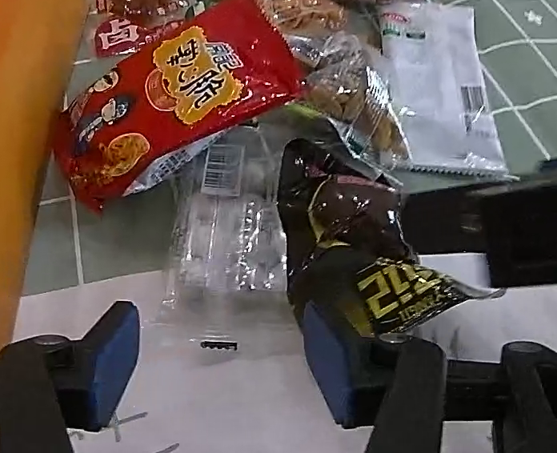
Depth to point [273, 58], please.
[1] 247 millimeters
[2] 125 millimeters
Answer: [1] 247 millimeters
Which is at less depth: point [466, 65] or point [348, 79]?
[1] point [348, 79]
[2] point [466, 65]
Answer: [1] point [348, 79]
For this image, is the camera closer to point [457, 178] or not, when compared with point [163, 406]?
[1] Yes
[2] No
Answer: [2] No
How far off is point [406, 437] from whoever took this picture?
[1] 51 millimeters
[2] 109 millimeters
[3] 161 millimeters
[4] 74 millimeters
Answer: [4] 74 millimeters
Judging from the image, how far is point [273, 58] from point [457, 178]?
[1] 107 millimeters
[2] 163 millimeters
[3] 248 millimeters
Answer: [1] 107 millimeters
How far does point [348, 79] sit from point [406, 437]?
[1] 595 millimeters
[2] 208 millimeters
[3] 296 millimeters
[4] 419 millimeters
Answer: [2] 208 millimeters
